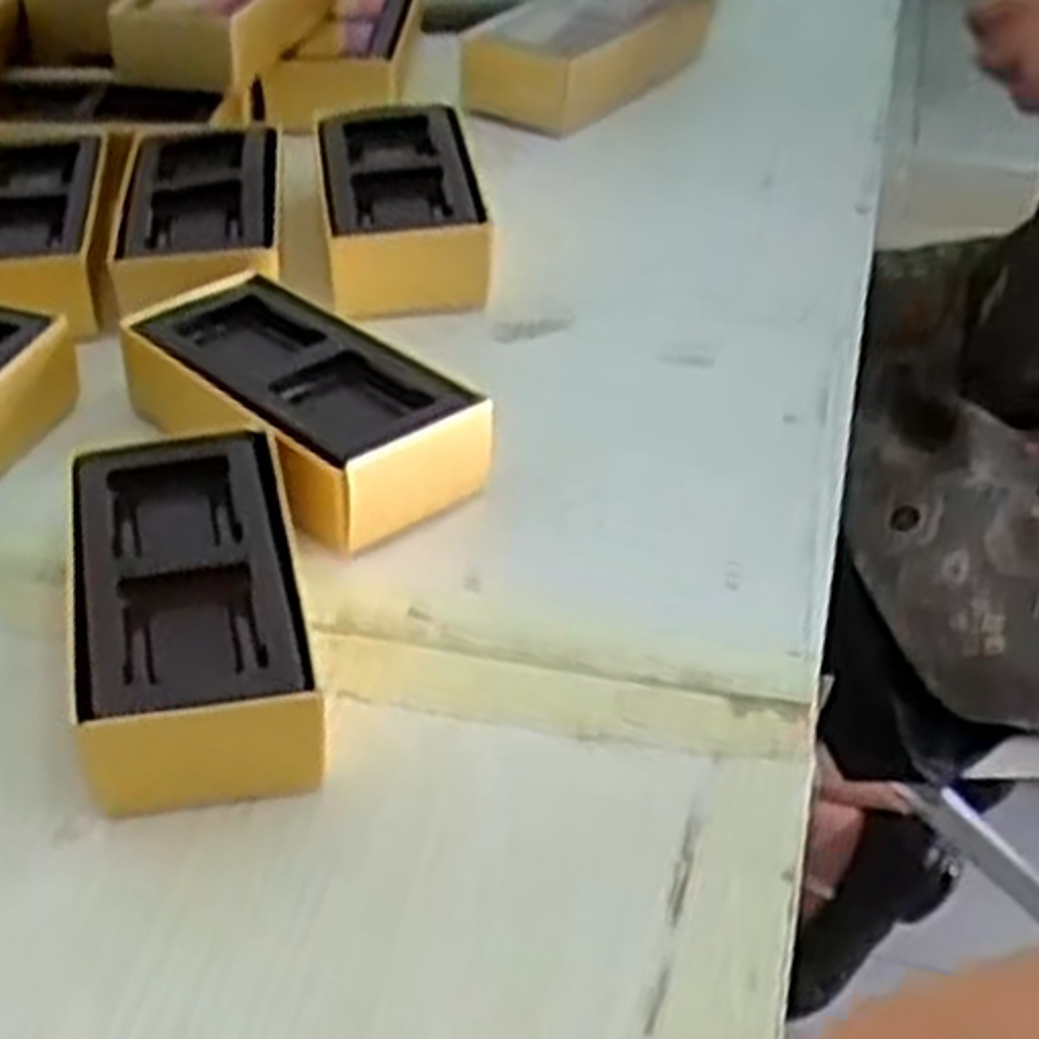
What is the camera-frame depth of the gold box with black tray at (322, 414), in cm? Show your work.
Edge pixels: (127, 319), (463, 501)
Real size parallel to the image plane ≈ 11.7 cm
Size in pixels = sqrt((463 - 127)^2 + (501 - 319)^2) = 382 px
Focal length ≈ 1550 px
Distance = focal length * real size / size in pixels = 1550 * 11.7 / 382 = 47.5 cm
